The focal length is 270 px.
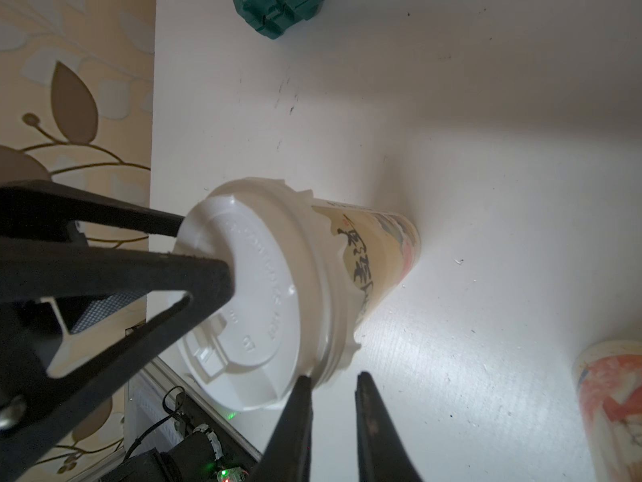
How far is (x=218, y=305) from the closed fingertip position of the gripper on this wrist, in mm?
54

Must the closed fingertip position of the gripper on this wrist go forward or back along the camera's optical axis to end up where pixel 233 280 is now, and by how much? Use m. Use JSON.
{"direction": "forward", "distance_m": 0.018}

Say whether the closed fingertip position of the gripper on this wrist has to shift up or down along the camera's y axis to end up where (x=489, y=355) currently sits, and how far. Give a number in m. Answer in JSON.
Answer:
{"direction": "down", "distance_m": 0.037}

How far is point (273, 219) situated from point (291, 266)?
1.9 centimetres

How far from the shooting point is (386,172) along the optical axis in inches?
9.77

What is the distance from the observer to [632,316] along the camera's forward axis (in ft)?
0.549

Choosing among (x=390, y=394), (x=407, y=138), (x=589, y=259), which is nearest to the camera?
(x=589, y=259)

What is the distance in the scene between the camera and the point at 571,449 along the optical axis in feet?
0.626

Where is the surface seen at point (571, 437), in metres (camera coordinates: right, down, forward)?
(0.180, 0.132, 0.190)

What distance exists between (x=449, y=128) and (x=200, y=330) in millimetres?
222

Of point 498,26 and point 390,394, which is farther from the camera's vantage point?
point 390,394

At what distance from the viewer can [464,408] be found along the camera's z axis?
0.228 m

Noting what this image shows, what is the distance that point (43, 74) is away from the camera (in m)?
0.414

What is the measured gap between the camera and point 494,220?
20.4cm

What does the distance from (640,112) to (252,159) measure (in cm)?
33.8

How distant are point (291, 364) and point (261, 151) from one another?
0.923 ft

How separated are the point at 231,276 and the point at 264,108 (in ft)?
0.882

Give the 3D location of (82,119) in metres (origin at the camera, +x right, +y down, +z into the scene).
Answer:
(-0.401, -0.190, 0.462)

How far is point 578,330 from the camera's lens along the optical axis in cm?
18.3

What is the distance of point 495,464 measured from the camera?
219 mm

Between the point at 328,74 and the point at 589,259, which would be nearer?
the point at 589,259

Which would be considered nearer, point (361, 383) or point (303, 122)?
point (361, 383)

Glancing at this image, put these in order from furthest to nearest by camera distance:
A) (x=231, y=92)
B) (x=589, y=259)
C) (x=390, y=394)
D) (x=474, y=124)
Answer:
(x=231, y=92) > (x=390, y=394) > (x=474, y=124) > (x=589, y=259)

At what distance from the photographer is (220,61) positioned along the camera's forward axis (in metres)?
0.363

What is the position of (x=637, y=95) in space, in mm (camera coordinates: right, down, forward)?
(195, -84, 158)

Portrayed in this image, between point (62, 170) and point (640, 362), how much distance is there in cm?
70.2

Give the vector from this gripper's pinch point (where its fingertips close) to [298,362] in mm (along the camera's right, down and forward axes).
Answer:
(-12, -8, 3)
